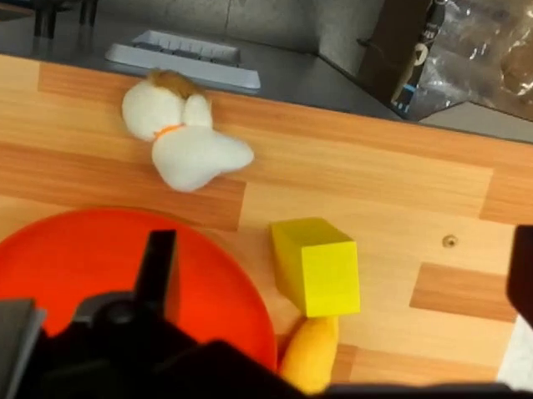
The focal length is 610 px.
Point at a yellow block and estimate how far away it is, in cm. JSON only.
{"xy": [316, 254], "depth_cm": 31.0}
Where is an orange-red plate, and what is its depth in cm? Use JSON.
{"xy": [67, 260], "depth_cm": 34.7}
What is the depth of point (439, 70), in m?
0.847
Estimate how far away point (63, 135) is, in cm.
32.9
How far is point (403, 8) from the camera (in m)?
0.760
